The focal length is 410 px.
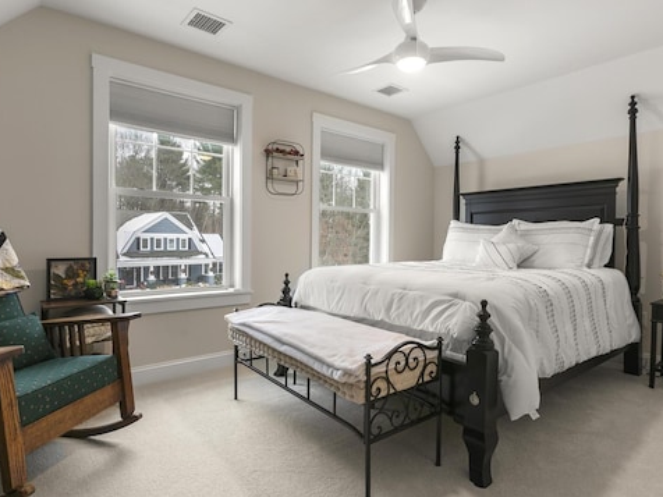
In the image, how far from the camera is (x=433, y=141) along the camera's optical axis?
501cm

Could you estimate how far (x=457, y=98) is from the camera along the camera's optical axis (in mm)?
4265

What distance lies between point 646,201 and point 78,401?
446 centimetres

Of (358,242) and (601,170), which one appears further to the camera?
(358,242)

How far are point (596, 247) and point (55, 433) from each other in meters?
3.88

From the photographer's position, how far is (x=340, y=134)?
437 centimetres

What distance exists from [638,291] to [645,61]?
187 cm

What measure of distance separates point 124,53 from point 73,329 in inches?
78.5

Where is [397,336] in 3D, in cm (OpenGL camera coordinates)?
(35, -46, -213)

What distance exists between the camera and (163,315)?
10.5ft

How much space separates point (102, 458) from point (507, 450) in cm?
209

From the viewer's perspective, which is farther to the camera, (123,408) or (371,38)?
(371,38)

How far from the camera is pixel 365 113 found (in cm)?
452

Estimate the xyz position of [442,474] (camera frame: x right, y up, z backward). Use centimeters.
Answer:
(53, -107, -196)

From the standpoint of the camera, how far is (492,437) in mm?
1869

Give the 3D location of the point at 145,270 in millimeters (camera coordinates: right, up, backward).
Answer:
(-1475, -174, -3251)

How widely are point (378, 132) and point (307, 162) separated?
1.10 meters

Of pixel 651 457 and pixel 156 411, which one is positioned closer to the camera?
pixel 651 457

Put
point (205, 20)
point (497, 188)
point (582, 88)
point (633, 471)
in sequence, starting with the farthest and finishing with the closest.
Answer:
point (497, 188)
point (582, 88)
point (205, 20)
point (633, 471)

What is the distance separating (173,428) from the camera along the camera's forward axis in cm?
240

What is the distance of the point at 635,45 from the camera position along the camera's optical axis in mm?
3040

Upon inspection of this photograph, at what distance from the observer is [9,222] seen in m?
2.59

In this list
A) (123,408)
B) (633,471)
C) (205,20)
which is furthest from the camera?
(205,20)
